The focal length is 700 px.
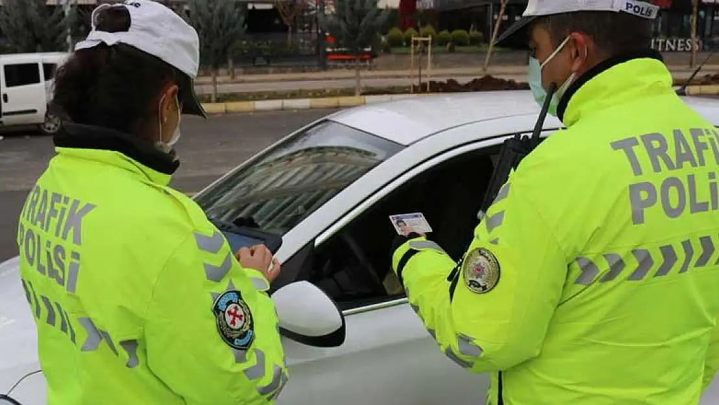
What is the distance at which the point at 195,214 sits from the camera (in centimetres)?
133

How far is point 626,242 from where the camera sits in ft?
4.36

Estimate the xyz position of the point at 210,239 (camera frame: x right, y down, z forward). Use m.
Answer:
(-0.28, 0.07, 1.33)

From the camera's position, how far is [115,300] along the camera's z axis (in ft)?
4.14

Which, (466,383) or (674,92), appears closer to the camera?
(674,92)

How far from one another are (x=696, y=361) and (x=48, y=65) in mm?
13047

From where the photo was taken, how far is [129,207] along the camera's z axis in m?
1.27

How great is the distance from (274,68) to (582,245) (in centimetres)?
2276

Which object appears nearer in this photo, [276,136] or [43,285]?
[43,285]

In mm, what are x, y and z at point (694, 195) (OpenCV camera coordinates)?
(662, -14, 1391)

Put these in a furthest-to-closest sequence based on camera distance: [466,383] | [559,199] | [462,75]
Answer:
[462,75] > [466,383] > [559,199]

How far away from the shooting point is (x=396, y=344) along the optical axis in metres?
2.13

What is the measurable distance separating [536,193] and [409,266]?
460 mm

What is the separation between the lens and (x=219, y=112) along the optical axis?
631 inches

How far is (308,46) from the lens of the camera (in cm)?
2367

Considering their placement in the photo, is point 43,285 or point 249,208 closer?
point 43,285

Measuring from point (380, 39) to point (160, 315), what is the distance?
1852 centimetres

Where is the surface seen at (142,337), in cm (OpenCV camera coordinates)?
(-40, 25, 130)

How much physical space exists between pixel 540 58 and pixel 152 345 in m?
1.02

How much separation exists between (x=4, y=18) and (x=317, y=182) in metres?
17.3

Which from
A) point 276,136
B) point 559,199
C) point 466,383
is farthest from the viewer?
point 276,136

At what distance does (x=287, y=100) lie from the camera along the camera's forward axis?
1636 centimetres

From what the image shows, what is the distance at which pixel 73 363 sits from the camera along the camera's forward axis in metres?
1.44
